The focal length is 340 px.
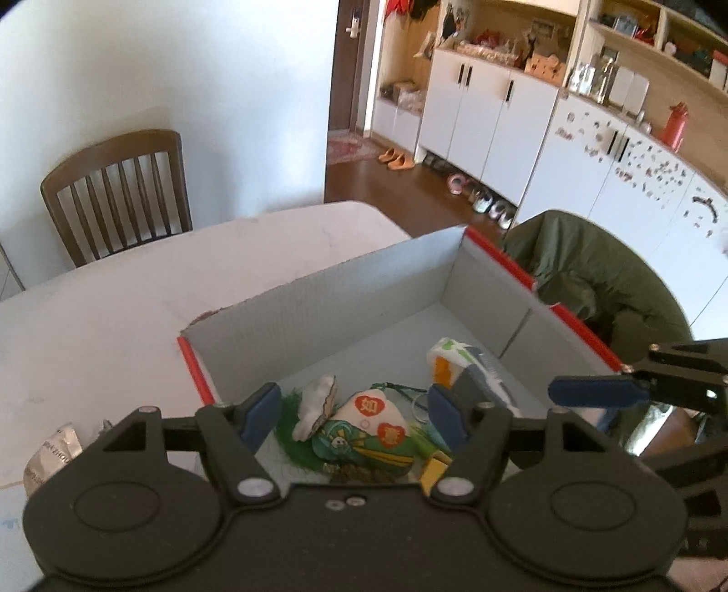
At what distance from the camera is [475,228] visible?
6.384 feet

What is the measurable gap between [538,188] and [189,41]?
1808 mm

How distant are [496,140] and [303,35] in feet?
4.562

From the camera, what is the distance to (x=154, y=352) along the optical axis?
309mm

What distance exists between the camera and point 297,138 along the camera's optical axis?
110.3 cm

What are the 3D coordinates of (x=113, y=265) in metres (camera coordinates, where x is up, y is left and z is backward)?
(0.063, 0.344, -0.385)

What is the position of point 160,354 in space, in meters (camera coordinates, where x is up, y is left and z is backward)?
(-0.046, 0.205, -0.309)

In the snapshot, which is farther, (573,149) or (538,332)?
(573,149)

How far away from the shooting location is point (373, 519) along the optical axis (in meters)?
0.052

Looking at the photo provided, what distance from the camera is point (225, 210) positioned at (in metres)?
1.153

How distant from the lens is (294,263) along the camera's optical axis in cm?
42.2

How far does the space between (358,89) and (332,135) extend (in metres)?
0.504

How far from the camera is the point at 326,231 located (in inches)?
18.65

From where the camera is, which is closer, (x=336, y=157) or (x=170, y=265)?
(x=170, y=265)

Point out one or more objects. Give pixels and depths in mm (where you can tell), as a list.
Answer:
- small white plush tooth (319, 403): 248 mm
- crinkled silver foil packet (50, 456)
- pale desk (114, 310): 337 mm

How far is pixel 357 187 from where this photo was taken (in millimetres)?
2130

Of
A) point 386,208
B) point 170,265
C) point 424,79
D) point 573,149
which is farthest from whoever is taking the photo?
point 424,79

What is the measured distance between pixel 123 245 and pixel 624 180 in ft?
6.891
